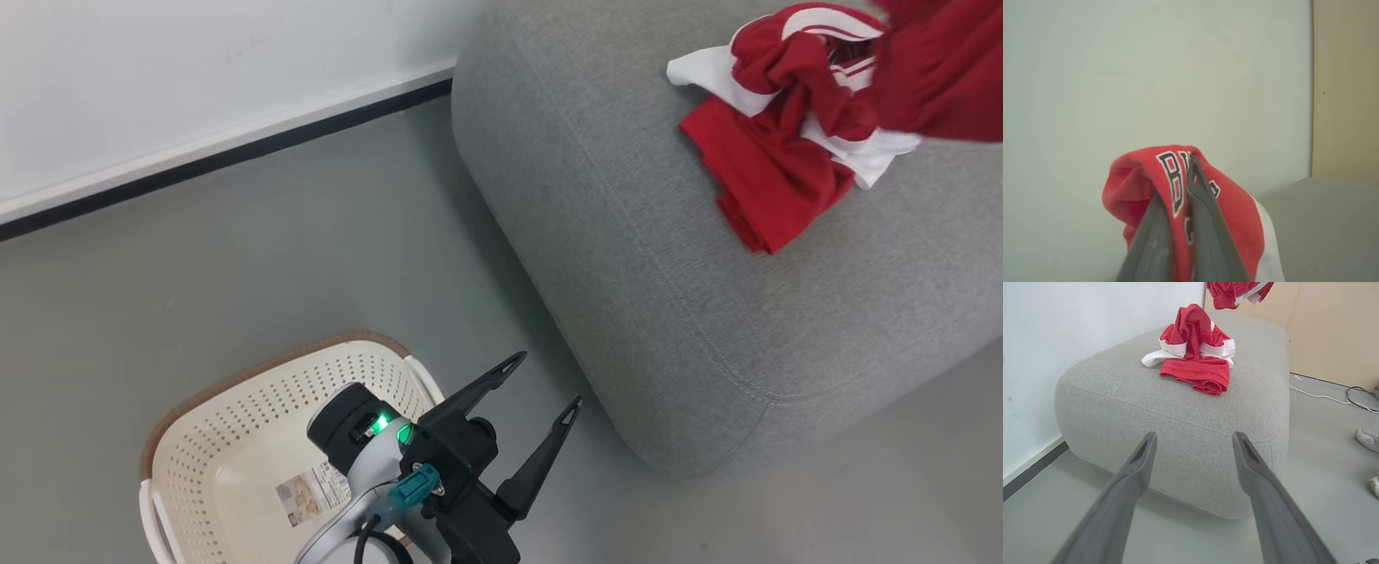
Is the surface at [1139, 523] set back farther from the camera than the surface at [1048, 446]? No
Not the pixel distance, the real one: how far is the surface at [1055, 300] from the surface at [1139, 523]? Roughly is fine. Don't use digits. Sixty-five centimetres
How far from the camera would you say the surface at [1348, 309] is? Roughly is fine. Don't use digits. One hundred eight centimetres
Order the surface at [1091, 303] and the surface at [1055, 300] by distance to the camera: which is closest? The surface at [1055, 300]
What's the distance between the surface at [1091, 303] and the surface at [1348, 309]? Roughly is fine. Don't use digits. One hundred thirty-six centimetres
